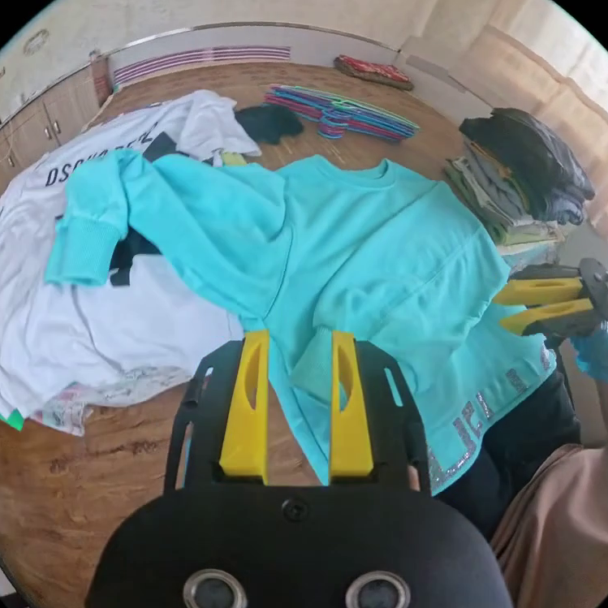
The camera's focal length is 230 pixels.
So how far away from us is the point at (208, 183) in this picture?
Estimated at 291 mm.

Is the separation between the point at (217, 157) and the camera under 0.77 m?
Yep

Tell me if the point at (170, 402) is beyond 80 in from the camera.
Nope

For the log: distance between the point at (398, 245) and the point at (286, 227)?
It's about 219 mm.

